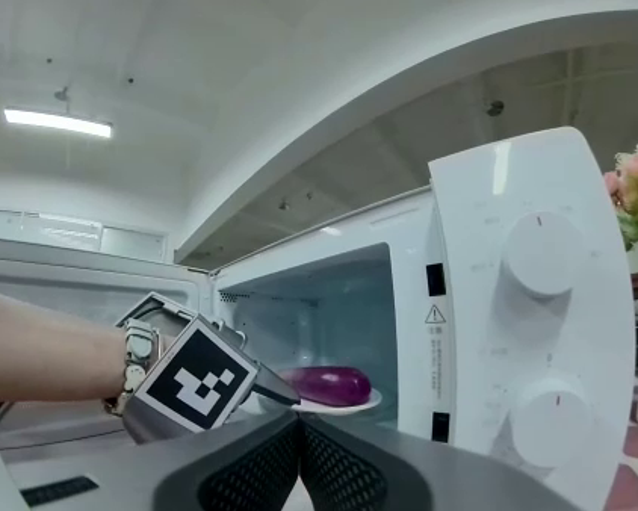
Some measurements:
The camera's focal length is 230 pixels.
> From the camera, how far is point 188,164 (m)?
3.31 m
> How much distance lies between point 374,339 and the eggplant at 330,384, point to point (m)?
0.21 m
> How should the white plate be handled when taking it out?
Keep it level and move it slowly so that nothing on it rolls off.
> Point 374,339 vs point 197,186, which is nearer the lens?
point 374,339
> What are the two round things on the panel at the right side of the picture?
White control knobs
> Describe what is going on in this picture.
A person's arm and a gripper device with a black-and-white marker reach toward an open white microwave holding a purple eggplant on a plate.
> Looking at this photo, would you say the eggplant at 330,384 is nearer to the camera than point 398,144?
yes
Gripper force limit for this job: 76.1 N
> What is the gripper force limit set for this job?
76.1 N
